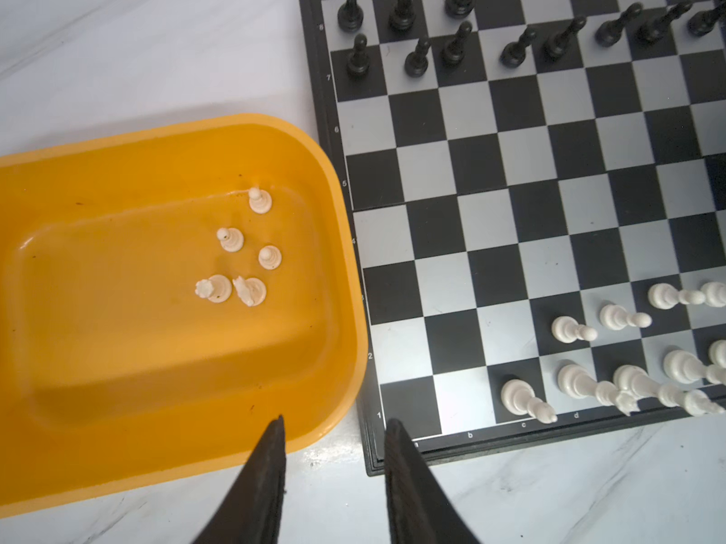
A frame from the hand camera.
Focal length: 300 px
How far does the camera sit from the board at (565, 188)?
0.223 metres

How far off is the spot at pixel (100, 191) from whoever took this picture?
0.182 metres

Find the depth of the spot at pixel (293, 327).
0.212 metres

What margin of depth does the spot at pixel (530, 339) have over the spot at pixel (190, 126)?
0.063 metres

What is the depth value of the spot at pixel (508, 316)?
0.213 metres

